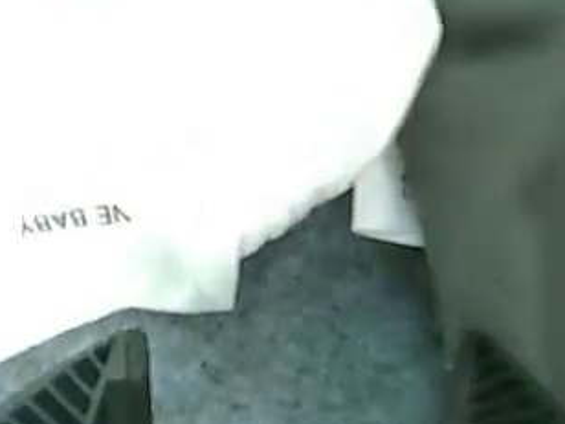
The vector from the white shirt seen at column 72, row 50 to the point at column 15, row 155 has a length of 1.8 cm.
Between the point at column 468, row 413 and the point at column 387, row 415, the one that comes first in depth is the point at column 468, row 413.
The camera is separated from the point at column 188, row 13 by 11.7 cm.
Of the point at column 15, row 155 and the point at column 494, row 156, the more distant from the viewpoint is the point at column 494, row 156.
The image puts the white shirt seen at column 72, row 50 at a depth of 11.7 cm.
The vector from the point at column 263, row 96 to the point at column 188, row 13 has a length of 1.6 cm.
